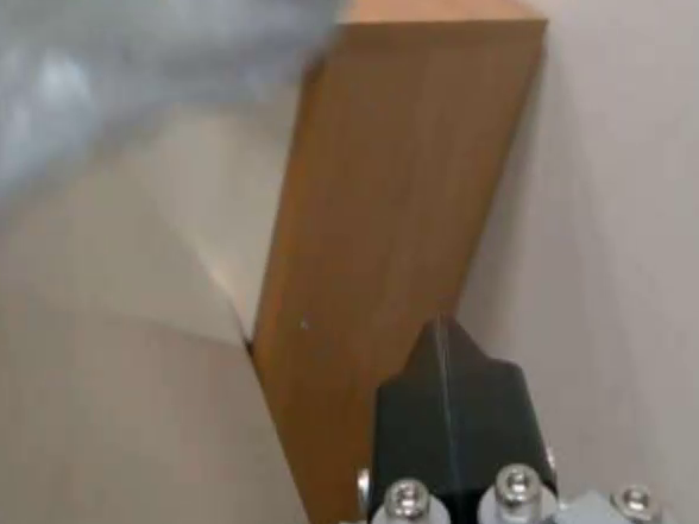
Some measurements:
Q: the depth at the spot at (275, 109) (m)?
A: The spot at (275, 109) sits about 0.315 m away.
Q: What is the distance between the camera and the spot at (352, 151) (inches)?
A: The spot at (352, 151) sits about 13.5 in away.
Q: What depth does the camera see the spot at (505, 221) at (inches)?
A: I'd estimate 23.3 in.
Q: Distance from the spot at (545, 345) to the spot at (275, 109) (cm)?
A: Close to 38.9 cm.
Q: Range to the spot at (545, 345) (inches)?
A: 23.3 in from the camera.
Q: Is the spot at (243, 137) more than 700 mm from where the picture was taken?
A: no
